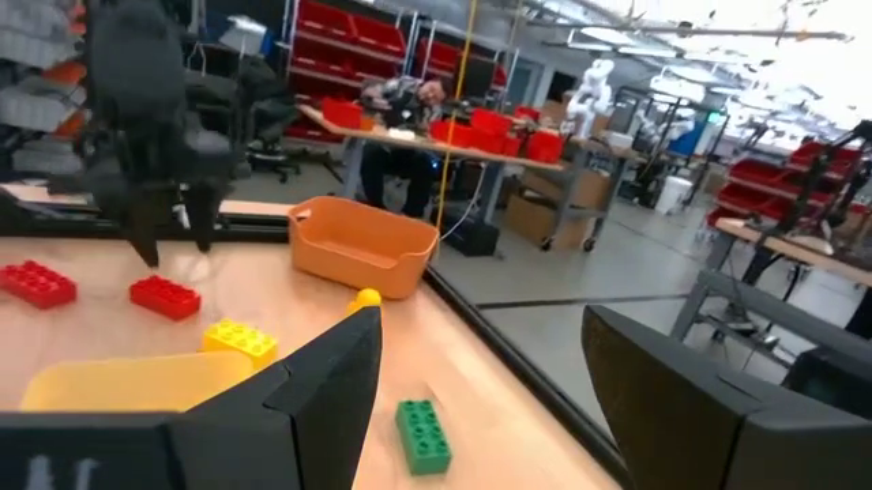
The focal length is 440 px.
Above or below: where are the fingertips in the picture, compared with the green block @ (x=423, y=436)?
In the picture, the fingertips are above the green block @ (x=423, y=436).
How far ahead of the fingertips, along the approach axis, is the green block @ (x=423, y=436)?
In the pointing direction, the distance still to close between the jaws and the green block @ (x=423, y=436) is 0.187 m.
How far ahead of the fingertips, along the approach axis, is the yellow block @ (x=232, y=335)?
In the pointing direction, the distance still to close between the jaws and the yellow block @ (x=232, y=335) is 0.259 m.
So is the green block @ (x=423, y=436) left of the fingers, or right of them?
Measured against the claw, the green block @ (x=423, y=436) lies left.
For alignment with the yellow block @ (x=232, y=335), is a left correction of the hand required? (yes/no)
yes
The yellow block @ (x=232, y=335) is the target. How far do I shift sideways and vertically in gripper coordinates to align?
The sideways and vertical offset from the gripper's axis to the yellow block @ (x=232, y=335) is 0.204 m to the left and 0.166 m down.
